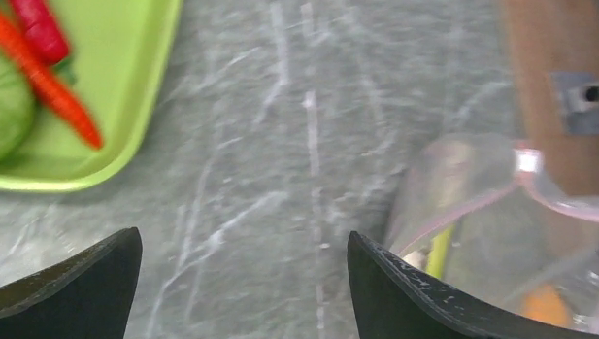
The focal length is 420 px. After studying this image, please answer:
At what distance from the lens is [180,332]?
37.3 cm

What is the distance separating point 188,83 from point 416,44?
0.317 m

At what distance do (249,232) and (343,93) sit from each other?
0.671 feet

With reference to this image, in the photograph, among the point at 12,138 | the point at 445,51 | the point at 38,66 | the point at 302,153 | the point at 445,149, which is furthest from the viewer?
the point at 445,51

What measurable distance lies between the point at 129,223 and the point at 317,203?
0.199m

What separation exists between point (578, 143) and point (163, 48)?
61.8cm

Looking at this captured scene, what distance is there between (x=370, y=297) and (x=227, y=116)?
0.348 metres

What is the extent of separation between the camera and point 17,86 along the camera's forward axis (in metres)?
0.300

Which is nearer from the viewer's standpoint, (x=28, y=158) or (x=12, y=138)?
(x=12, y=138)

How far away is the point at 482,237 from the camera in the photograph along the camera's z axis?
55.0 centimetres

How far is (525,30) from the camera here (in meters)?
0.669

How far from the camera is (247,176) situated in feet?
1.426

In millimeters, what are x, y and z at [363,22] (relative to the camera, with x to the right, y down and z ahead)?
(79, -184, 547)

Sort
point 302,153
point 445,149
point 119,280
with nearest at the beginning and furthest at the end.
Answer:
point 119,280 → point 302,153 → point 445,149

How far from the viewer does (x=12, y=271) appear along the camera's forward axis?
0.325 meters

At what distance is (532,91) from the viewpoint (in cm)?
64.6

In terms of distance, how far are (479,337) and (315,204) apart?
40.1 cm

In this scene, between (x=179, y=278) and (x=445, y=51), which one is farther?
(x=445, y=51)

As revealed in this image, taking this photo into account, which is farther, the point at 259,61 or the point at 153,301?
the point at 259,61

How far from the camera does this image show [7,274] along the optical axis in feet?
1.061

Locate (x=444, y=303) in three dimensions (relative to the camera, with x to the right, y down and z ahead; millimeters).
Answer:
(30, 28, 88)

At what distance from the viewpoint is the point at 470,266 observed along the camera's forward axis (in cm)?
53.2

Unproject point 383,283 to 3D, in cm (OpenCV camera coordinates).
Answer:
(2.1, 2.8, 10.5)
